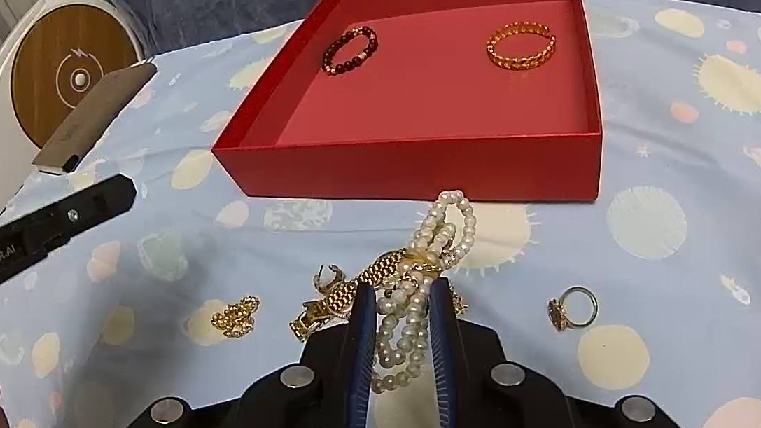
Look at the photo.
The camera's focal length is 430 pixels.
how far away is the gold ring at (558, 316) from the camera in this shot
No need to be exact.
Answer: 185 millimeters.
